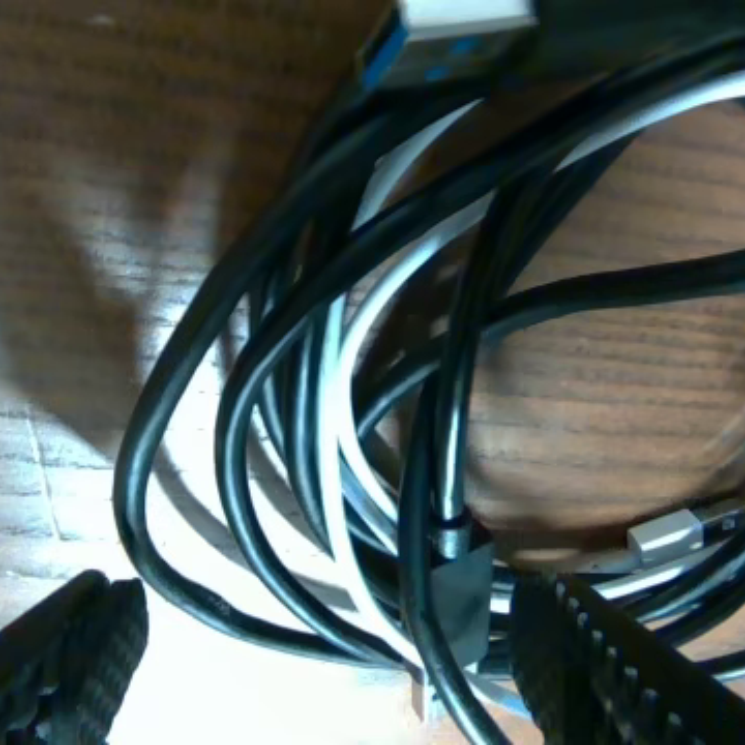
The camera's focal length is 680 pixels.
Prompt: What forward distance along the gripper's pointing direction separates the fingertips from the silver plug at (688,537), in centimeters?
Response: Something like 3.8cm.

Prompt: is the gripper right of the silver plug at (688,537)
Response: No

